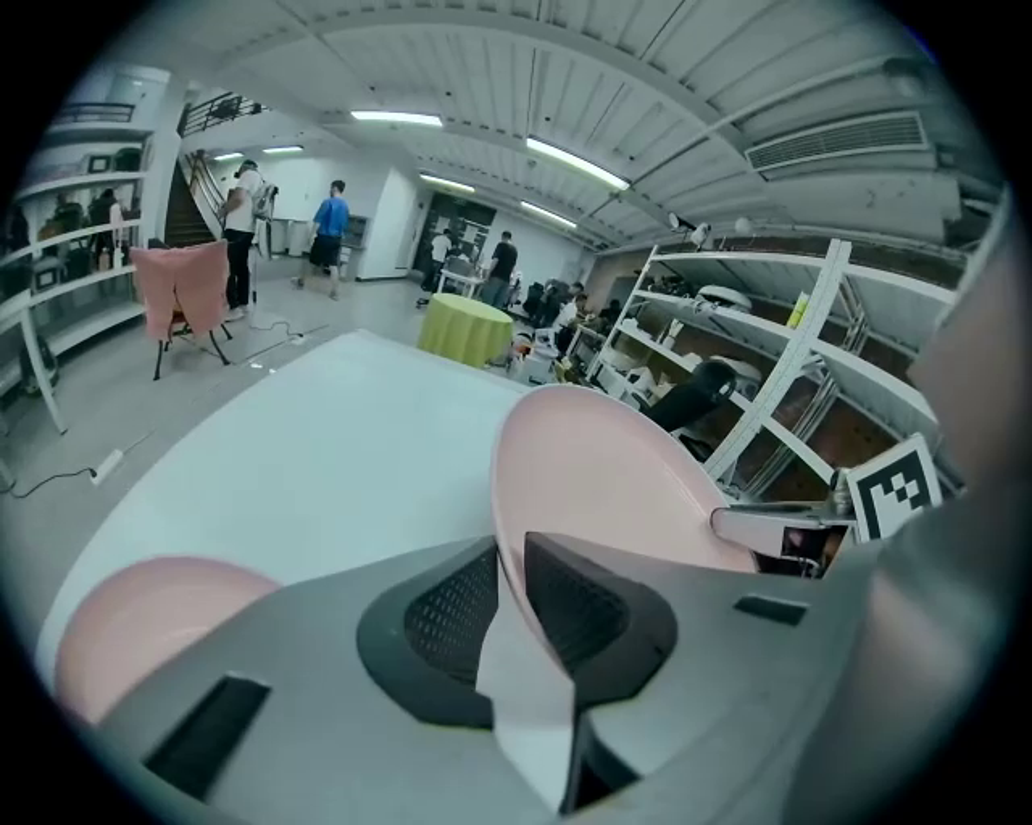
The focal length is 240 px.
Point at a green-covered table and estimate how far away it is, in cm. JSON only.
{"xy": [465, 327], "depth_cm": 147.4}
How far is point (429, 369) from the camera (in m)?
0.47
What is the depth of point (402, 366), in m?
0.45
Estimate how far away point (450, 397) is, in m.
0.42
